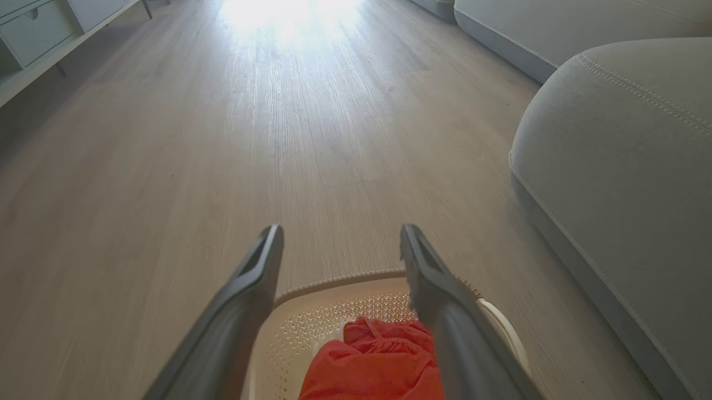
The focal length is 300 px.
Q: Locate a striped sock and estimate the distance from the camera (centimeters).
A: No striped sock in this image
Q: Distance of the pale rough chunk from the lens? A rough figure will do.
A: Not found
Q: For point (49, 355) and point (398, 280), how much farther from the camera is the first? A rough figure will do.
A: Approx. 8 cm
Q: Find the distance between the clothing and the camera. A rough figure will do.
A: Approx. 37 cm
